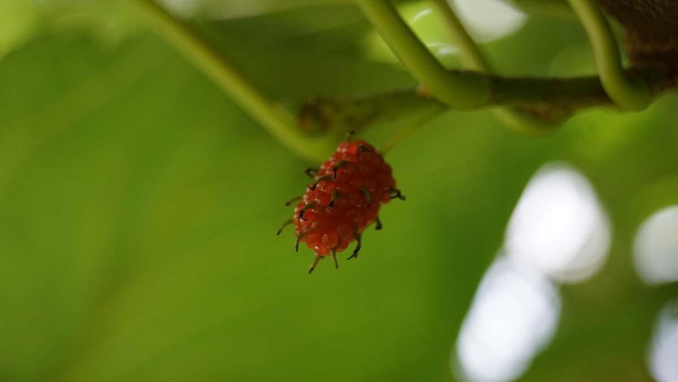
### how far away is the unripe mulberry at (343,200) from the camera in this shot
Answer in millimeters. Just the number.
151

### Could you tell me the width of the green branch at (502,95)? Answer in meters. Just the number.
0.005

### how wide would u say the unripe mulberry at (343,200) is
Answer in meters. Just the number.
0.013

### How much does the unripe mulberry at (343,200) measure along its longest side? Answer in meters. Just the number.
0.019

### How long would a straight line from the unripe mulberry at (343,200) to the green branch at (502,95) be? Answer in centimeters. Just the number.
2.6

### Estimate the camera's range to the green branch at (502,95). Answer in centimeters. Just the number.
15.1

